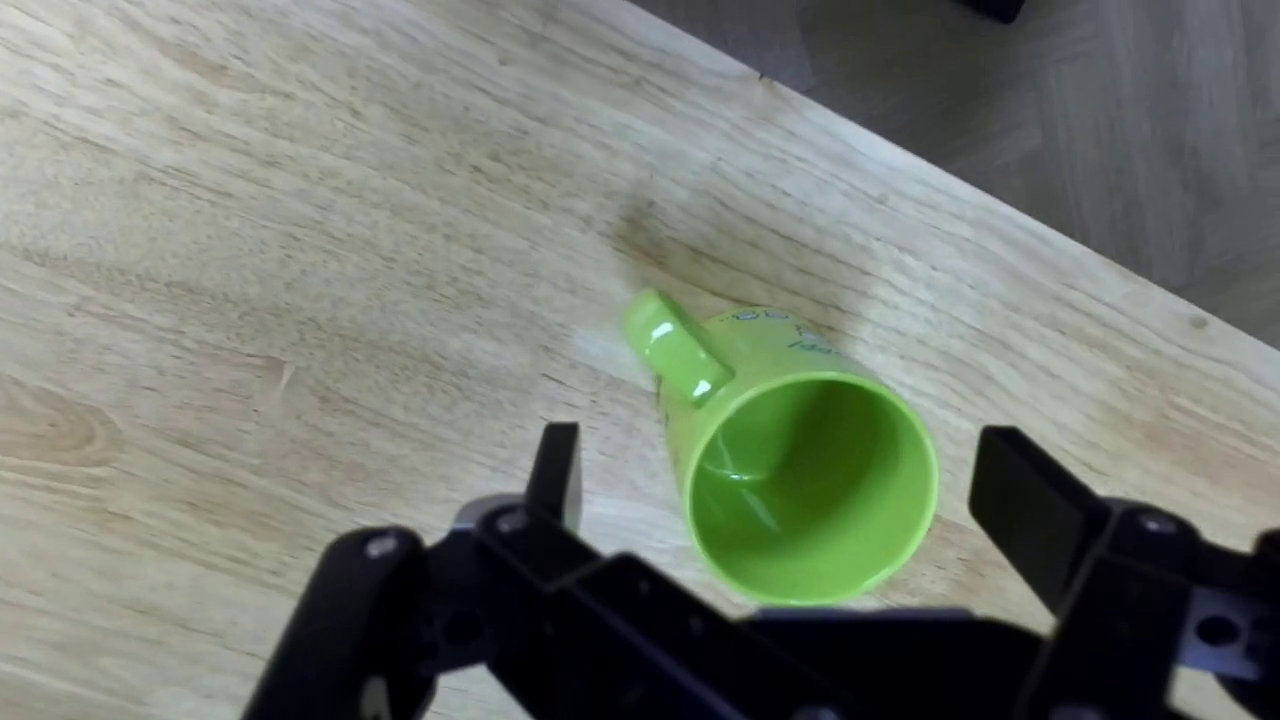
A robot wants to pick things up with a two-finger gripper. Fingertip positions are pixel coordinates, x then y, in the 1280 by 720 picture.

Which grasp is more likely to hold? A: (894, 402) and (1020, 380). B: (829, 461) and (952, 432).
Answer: B

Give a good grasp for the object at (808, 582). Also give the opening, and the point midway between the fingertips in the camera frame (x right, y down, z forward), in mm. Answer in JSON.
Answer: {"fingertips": [[645, 459], [877, 340]], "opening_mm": 90, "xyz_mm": [40, 13, 255]}

